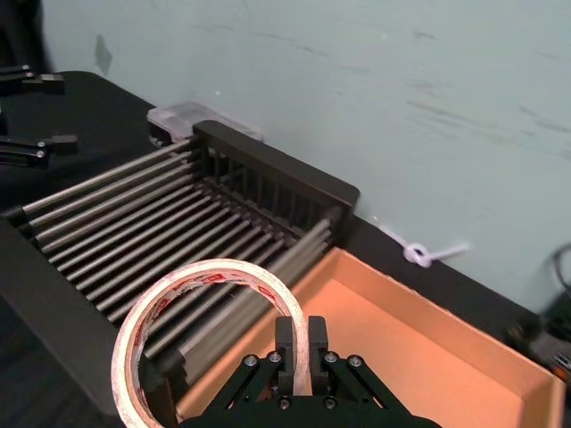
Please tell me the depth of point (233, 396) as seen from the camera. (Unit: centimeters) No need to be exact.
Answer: about 14 centimeters
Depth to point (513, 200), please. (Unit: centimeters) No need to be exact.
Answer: about 32 centimeters
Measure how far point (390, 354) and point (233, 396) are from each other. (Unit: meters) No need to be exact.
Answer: about 0.21 meters
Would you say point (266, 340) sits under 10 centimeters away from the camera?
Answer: no
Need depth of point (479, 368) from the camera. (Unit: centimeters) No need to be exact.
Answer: about 30 centimeters
